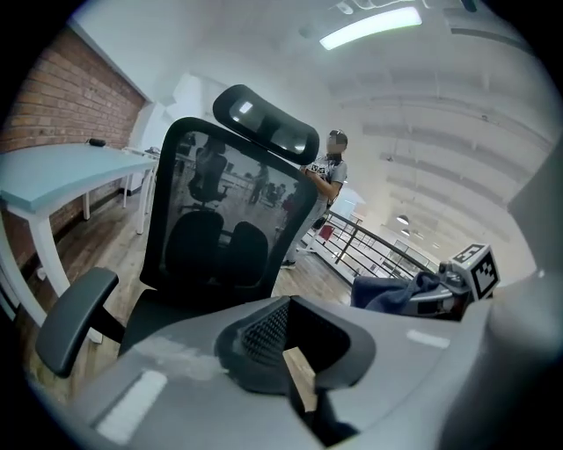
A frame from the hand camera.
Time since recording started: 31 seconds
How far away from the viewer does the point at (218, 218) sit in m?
The distance from the camera to the point at (218, 218) is 0.35 m.

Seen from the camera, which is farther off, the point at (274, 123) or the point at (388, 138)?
Seen from the camera, of the point at (274, 123) and the point at (388, 138) the further one is the point at (388, 138).

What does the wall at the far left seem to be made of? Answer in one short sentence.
It seems to be made of bricks.

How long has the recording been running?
31 seconds

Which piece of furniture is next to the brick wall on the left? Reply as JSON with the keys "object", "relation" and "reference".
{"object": "light blue table", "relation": "next to", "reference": "brick wall"}

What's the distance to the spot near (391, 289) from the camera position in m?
Looking through the camera, the spot near (391, 289) is about 0.17 m away.

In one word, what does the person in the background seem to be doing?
Standing

